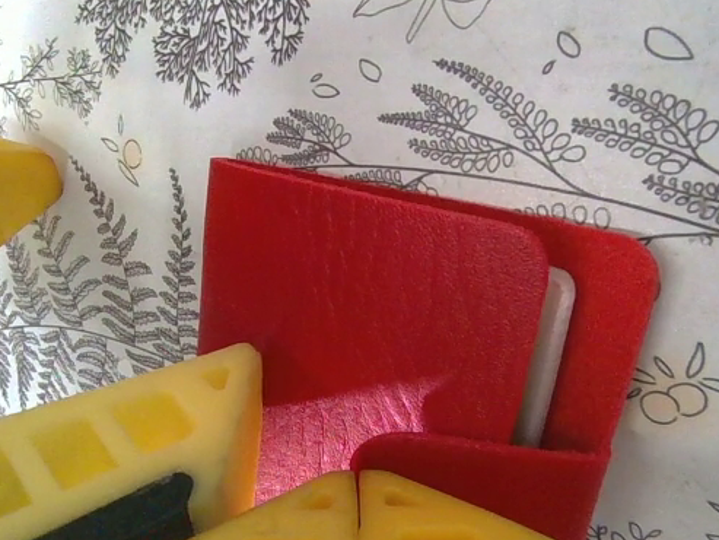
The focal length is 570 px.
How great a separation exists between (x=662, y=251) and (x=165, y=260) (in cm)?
10.9

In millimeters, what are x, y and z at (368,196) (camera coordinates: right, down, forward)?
(1, -12, 94)

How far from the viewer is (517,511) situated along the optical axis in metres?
0.085

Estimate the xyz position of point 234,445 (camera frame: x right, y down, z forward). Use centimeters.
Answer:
(-1.8, 2.5, 8.1)

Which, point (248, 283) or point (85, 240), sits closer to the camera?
point (248, 283)

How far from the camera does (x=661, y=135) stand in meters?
0.080

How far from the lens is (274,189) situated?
10.4 centimetres

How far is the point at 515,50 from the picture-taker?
8.9 cm

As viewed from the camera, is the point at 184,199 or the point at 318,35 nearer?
the point at 318,35

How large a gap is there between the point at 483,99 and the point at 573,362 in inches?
1.72

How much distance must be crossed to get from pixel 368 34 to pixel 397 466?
0.075m

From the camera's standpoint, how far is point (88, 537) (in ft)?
0.203

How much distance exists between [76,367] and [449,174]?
132 millimetres

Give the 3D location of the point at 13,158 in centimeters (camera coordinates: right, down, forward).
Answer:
(-9.2, -3.0, 15.0)

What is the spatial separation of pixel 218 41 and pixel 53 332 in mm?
108

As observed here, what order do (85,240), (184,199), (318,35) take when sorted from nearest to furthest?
(318,35) < (184,199) < (85,240)

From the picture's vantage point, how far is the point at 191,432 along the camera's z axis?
80 millimetres

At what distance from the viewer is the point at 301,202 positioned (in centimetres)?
10.1

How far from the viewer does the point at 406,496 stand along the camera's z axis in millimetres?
80

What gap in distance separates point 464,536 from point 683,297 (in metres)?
0.045

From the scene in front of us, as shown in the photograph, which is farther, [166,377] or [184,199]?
[184,199]

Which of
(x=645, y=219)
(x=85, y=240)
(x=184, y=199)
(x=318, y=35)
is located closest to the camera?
(x=645, y=219)

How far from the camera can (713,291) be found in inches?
3.07
